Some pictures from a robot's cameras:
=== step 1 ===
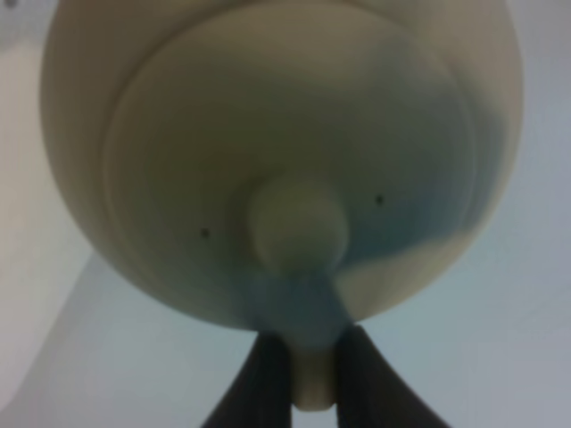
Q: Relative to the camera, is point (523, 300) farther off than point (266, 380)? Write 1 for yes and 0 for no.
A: 1
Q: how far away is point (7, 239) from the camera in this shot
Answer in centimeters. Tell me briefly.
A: Maybe 31.2 cm.
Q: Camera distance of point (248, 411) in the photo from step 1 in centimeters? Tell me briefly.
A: Looks like 8.4 cm.
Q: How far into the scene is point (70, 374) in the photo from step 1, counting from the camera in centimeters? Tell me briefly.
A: 59.9 cm, roughly.
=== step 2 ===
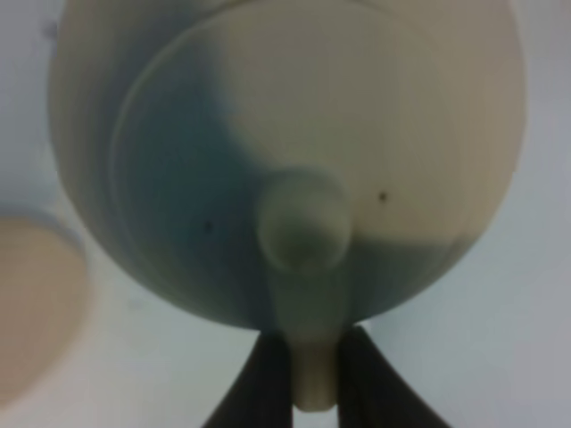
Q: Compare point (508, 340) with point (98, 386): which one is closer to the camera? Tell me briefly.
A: Point (98, 386) is closest.
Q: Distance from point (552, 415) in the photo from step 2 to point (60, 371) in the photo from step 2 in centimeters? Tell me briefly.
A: Looks like 41.7 cm.
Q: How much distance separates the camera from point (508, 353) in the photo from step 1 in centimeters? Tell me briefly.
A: Roughly 42.7 cm from the viewpoint.
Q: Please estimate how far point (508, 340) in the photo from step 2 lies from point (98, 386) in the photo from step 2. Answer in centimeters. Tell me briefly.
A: Roughly 34.9 cm.
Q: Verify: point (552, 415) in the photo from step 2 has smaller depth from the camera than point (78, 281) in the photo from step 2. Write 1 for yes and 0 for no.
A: 0
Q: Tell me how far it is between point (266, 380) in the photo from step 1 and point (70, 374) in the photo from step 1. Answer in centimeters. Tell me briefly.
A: The distance is about 57.6 cm.
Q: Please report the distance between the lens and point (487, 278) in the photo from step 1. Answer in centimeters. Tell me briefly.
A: Point (487, 278) in the photo from step 1 sits about 39.9 cm away.
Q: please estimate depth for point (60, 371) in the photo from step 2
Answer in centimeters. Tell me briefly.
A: 30.4 cm.
